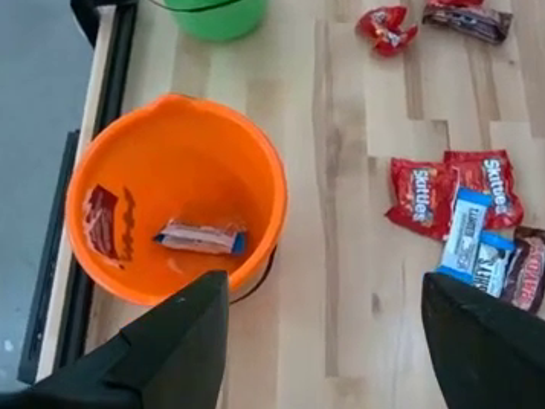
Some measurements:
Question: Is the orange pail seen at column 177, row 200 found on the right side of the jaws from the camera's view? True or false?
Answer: False

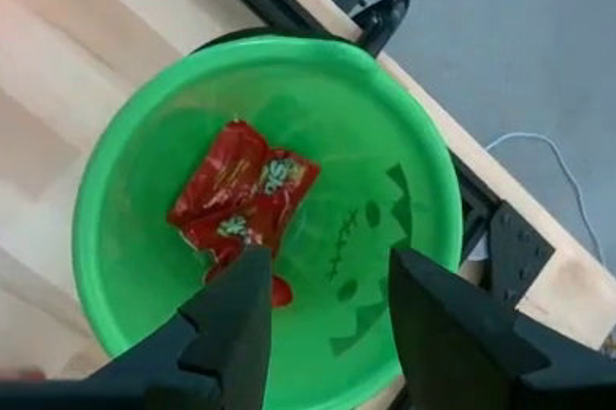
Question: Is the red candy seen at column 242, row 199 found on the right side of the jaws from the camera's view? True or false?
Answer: False

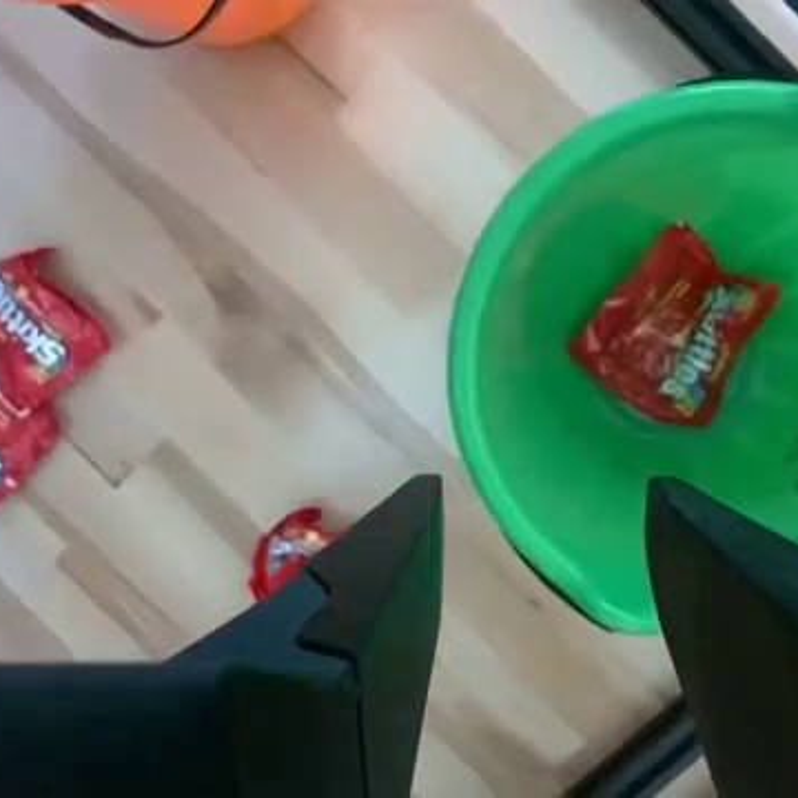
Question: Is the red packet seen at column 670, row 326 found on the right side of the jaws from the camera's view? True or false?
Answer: True

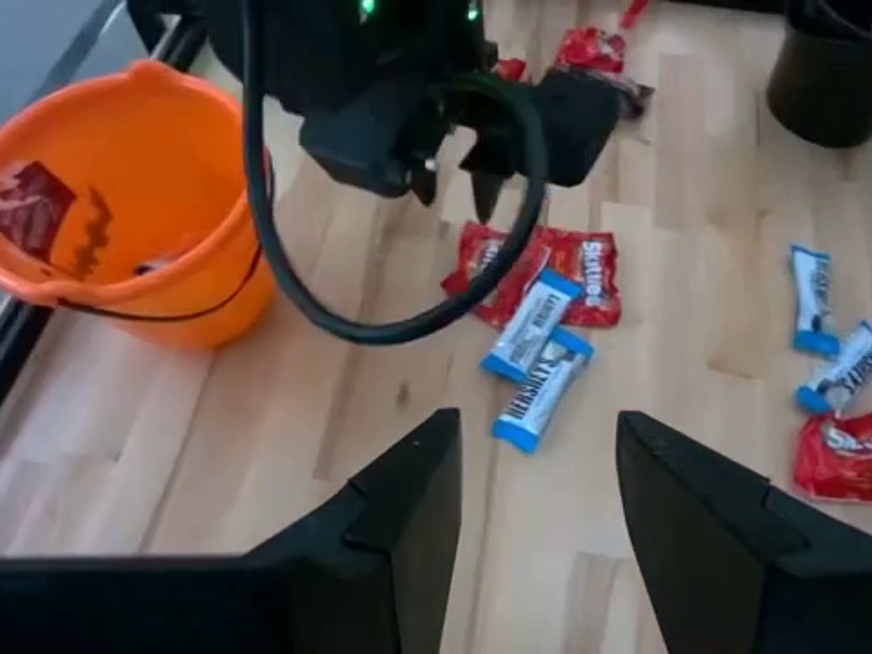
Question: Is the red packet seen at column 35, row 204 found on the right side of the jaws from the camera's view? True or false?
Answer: False

